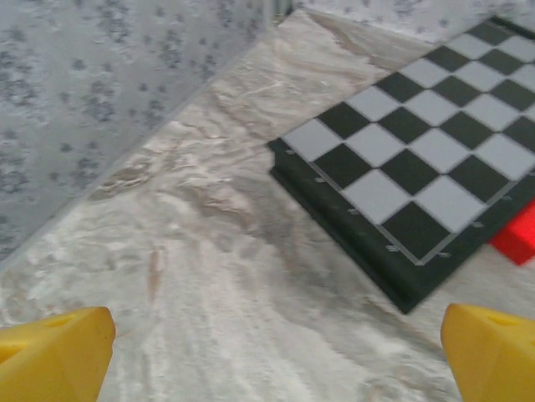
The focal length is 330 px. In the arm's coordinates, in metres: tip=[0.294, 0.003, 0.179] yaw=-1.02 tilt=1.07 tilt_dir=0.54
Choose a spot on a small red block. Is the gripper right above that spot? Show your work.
Small red block: at (518, 239)
Where the gripper would land: (274, 390)
Offset right in the image ≈ 0.192 m
Offset up in the image ≈ 0.099 m
Image right, in the arm's axes = (cos(yaw), sin(yaw)) = (cos(-1.02), sin(-1.02)) = (0.523, -0.852)
Image up, in the arm's axes = (-sin(yaw), cos(yaw)) = (0.852, 0.523)
Move = offset right * image right + offset up * image up = 0.192 * (0.523, -0.852) + 0.099 * (0.852, 0.523) = (0.185, -0.112) m
New position = tip + move = (0.294, 0.003) + (0.185, -0.112) = (0.479, -0.109) m
Length of the move = sqrt(0.185^2 + (-0.112)^2) = 0.216 m
Lined up (within 0.02 m)? 0.216 >= 0.02, so no
